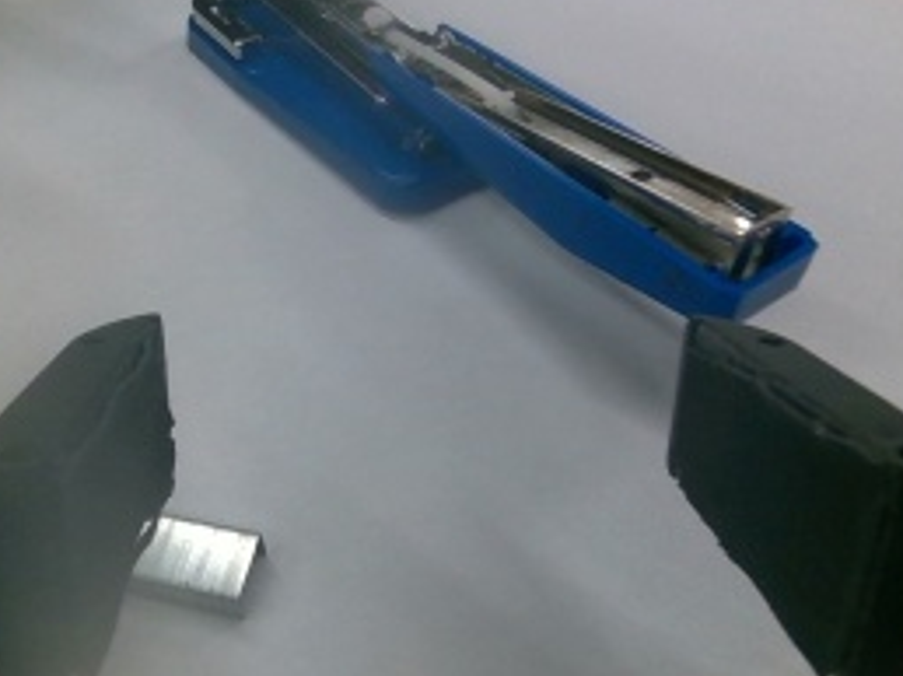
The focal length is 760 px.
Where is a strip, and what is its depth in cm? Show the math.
Location: (197, 565)
Endpoints: (186, 602), (209, 528)
Apparent span = sqrt((209 - 186)^2 + (602 - 528)^2) = 77 px
Physical span: about 1.3 cm
Depth = focal length * physical span / apparent span = 760 * 1.3 / 77 = 12.8 cm
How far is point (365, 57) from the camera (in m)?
0.21
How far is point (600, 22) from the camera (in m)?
0.27
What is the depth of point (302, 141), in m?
0.23
